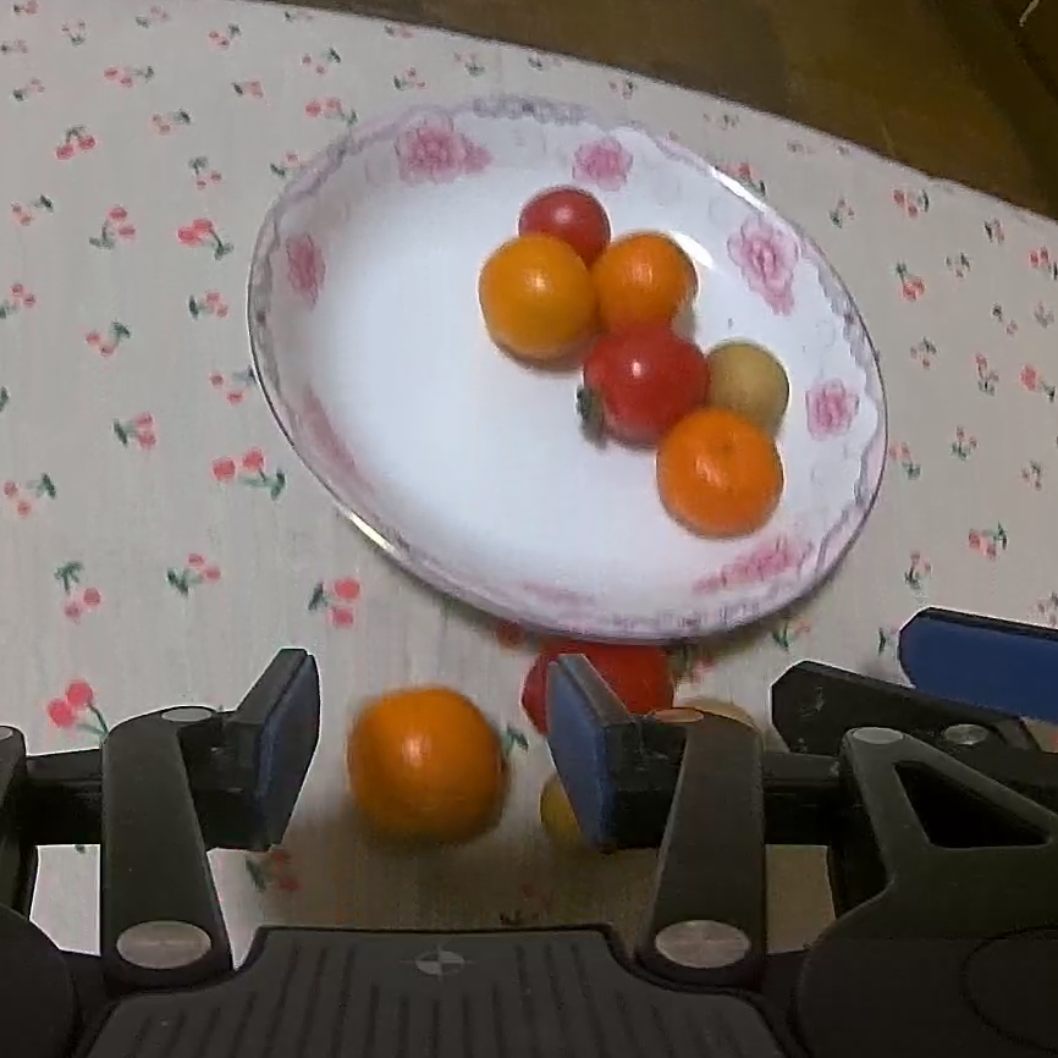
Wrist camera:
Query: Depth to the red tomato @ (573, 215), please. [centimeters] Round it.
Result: around 27 centimeters
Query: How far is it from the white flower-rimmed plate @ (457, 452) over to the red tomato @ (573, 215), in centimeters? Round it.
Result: around 8 centimeters
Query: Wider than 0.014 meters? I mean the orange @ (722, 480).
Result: yep
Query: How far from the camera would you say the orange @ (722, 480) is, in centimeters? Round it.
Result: around 23 centimeters
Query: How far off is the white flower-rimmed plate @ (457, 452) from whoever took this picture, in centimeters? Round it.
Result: around 25 centimeters
